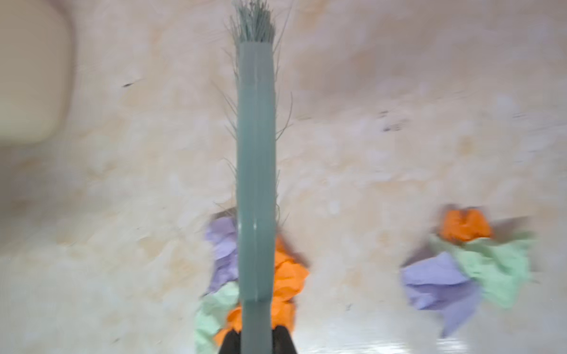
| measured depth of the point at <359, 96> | 34.2 centimeters. |
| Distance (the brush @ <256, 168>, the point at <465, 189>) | 30.3 centimeters. |
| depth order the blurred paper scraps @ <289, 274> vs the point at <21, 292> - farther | The point at <21, 292>. |
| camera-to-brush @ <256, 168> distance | 7.5 centimeters. |
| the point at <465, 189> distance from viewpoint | 32.0 centimeters. |
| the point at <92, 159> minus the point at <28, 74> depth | 5.5 centimeters. |
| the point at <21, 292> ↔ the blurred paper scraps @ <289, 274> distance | 36.5 centimeters. |
